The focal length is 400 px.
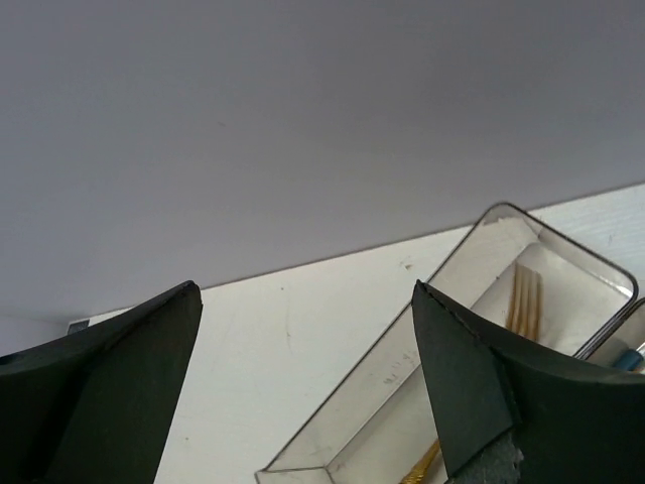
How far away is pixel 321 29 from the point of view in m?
0.15

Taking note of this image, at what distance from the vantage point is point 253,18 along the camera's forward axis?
14.5 centimetres

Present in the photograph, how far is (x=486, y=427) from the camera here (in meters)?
0.09

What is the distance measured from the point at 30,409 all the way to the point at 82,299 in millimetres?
628

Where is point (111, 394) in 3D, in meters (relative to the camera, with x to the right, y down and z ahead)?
(-0.047, 0.033, 0.087)

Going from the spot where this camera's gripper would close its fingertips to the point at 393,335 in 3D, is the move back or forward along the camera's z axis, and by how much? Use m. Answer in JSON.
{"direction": "forward", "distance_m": 0.083}

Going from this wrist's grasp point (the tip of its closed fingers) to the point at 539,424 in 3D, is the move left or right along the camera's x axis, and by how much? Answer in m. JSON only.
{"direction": "right", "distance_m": 0.042}

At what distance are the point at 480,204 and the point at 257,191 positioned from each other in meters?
0.15

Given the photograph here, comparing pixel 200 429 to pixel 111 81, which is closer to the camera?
pixel 111 81

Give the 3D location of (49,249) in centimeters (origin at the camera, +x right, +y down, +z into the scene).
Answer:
(-27.9, 0.2, 40.0)

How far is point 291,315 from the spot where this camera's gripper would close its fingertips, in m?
0.23

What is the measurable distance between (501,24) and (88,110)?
0.631ft

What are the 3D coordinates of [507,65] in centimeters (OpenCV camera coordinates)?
(7.4, -7.4, 15.7)

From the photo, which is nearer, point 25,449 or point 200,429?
point 25,449

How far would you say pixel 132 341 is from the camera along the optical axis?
0.10m

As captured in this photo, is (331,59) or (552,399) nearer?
(552,399)

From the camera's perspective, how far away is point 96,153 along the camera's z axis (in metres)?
0.23

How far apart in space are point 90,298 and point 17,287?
0.09 meters

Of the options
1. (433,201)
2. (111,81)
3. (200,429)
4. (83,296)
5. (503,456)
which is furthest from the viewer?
(83,296)

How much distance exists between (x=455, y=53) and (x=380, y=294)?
0.20m

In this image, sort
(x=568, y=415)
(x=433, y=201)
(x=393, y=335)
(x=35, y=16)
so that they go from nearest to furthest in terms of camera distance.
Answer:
(x=568, y=415) < (x=35, y=16) < (x=393, y=335) < (x=433, y=201)

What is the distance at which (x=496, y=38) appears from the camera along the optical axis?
14.6 cm

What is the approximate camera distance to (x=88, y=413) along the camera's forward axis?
3.10 inches

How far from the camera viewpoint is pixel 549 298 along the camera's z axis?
0.23 metres

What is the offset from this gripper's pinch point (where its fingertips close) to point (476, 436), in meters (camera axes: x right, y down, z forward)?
(0.042, 0.027, -0.059)

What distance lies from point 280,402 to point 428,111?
0.890 feet

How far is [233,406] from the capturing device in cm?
38.6
